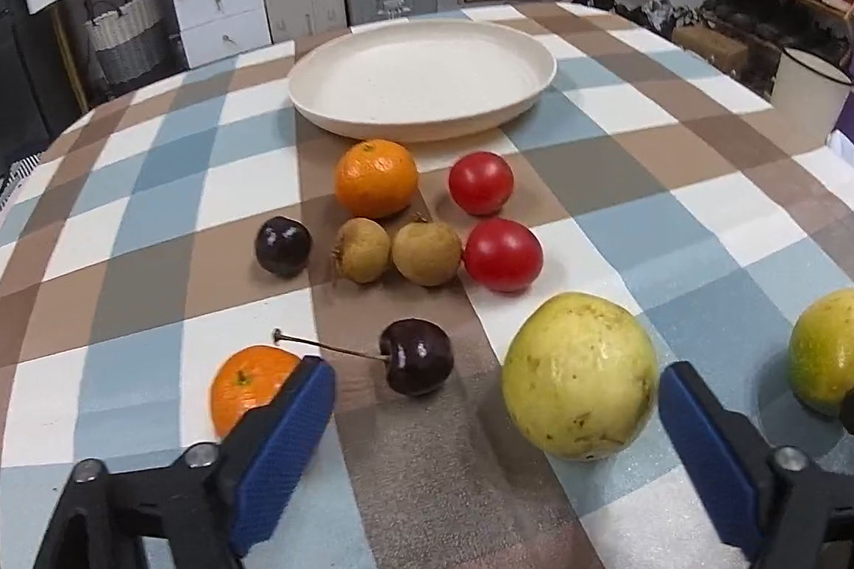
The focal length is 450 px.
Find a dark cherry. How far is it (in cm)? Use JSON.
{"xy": [418, 353], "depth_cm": 14.4}
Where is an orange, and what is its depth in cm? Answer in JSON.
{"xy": [378, 170], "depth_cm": 20.2}
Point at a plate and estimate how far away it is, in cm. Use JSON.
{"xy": [415, 81], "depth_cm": 33.3}
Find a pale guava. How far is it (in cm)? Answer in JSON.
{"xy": [582, 362], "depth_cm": 11.3}
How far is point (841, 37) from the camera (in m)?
1.068
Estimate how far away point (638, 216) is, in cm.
22.7
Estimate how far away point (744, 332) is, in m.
0.173
